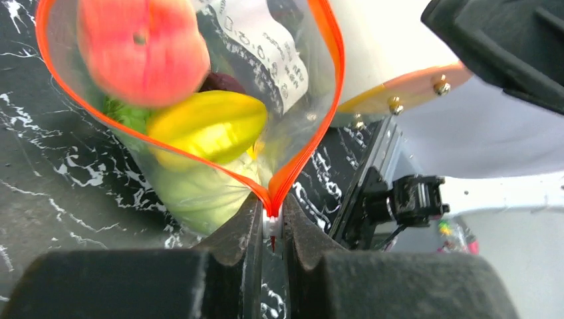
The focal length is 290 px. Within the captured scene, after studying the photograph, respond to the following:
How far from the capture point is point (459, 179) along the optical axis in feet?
1.500

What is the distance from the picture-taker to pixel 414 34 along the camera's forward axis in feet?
1.211

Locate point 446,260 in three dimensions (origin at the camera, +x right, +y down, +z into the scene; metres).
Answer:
(0.019, 0.011, 0.033)

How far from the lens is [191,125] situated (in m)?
0.183

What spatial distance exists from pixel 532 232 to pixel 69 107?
3181mm

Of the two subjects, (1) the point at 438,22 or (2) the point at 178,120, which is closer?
(1) the point at 438,22

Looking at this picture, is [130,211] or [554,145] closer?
[130,211]

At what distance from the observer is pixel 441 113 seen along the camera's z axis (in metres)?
0.695

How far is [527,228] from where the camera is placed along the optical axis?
2.398 metres

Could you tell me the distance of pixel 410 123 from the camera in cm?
75.6

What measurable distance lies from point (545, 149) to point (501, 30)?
26.84 inches

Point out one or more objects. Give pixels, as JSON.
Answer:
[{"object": "red-orange zipper", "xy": [318, 141]}, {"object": "cabbage", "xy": [200, 193]}]

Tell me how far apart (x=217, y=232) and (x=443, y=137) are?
0.780 meters

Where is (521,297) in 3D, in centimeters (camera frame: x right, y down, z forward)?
(182.9, 101.3, 212.7)

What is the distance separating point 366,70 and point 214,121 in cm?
28.1

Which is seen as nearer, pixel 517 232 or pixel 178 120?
pixel 178 120

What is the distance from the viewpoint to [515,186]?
1.402ft

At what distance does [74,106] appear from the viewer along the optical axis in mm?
298
